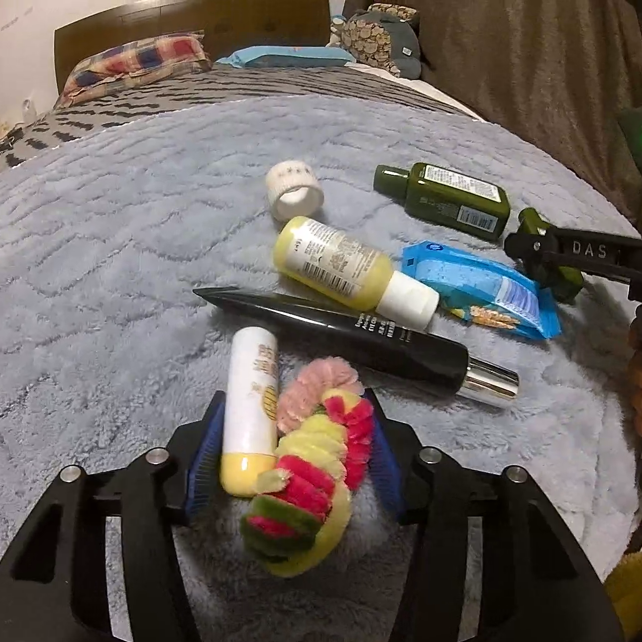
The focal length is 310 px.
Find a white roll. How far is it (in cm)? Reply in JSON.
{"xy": [295, 192], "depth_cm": 16.7}
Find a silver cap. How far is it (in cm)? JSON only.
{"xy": [491, 384], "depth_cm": 10.1}
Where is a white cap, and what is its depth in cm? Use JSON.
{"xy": [408, 302], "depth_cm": 13.0}
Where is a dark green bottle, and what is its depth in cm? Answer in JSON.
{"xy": [444, 199], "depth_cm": 18.1}
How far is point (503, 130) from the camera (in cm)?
54.1
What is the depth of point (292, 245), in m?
0.138
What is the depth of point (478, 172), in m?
0.287
